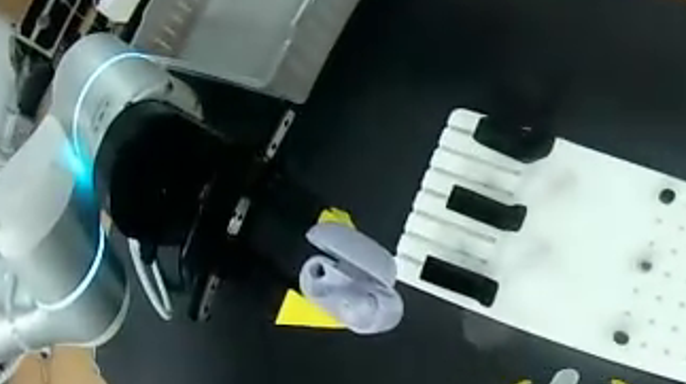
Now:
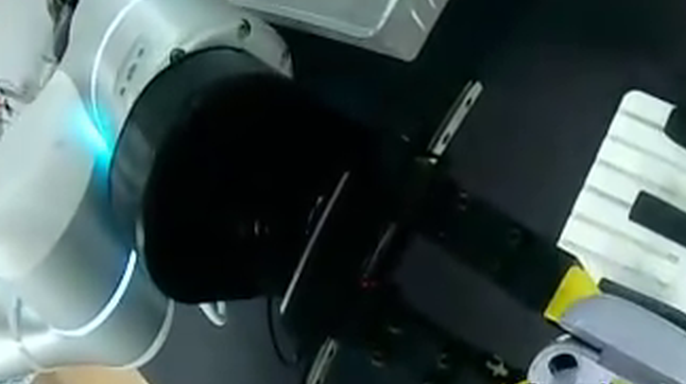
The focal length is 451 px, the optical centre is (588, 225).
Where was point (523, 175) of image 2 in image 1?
[378, 184]
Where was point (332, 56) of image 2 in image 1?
[246, 103]
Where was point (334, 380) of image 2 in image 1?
[251, 363]
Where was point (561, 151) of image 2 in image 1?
[405, 163]
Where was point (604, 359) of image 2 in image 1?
[333, 261]
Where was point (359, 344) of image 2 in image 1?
[223, 272]
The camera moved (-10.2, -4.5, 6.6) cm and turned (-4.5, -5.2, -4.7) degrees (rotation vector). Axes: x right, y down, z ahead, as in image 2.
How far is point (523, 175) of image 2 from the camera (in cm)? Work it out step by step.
In image 1: (378, 184)
Lens distortion: too large to triangulate
Depth by eye ~ 31.3 cm
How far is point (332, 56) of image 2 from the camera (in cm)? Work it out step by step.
In image 1: (246, 103)
Lens distortion: too large to triangulate
Depth by eye ~ 33.0 cm
